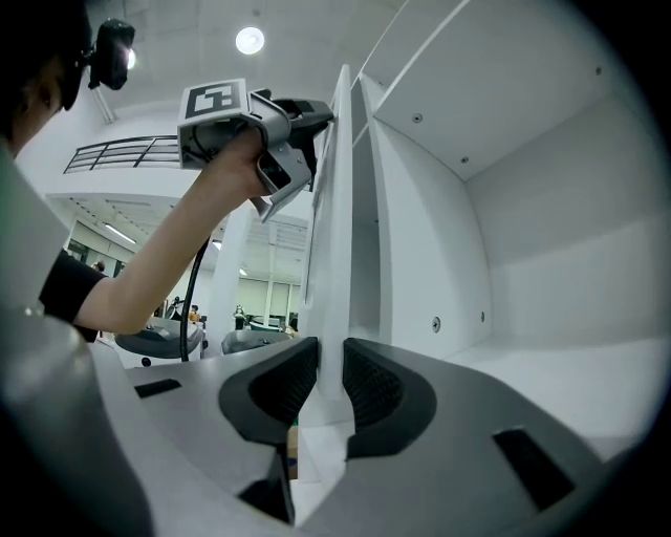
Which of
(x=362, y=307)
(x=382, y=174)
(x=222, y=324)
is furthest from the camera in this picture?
(x=222, y=324)

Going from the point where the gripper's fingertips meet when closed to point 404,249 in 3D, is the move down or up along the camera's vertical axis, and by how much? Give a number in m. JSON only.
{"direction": "up", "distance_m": 0.067}

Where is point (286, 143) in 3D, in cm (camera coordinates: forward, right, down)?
(13.8, -4.7, -12.6)

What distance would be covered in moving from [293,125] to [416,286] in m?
0.217

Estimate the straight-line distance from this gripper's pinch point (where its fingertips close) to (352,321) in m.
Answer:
0.311

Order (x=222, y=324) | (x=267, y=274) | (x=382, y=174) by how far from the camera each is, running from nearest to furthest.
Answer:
(x=382, y=174) → (x=222, y=324) → (x=267, y=274)

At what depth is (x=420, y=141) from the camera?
19.7 cm

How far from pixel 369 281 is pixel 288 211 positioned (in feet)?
5.528

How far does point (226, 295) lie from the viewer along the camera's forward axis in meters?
1.410

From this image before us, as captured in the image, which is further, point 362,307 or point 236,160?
point 362,307

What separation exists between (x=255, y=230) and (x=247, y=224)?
31.51 inches

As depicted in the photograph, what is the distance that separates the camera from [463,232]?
202 millimetres

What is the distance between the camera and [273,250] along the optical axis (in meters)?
3.240

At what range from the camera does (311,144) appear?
0.181 meters

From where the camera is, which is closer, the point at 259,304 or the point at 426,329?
the point at 426,329

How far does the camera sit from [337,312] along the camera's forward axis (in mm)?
108

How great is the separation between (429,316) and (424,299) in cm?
1.9

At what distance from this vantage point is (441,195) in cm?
19.5

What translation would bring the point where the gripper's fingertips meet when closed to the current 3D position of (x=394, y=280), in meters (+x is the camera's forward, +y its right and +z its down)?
(0.021, 0.060, -0.040)

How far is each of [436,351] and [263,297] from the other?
18.235ft

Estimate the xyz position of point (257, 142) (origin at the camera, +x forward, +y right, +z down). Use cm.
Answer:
(12.7, -7.4, -12.2)

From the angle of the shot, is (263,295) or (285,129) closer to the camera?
(285,129)

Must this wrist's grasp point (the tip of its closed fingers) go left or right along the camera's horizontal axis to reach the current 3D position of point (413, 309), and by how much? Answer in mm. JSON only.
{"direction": "right", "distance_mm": 80}

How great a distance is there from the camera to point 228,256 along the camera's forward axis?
1483 millimetres

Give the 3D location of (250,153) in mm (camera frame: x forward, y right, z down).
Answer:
(130, -82, -111)

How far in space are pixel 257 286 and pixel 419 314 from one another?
5646 mm

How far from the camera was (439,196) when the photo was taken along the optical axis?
19.1cm
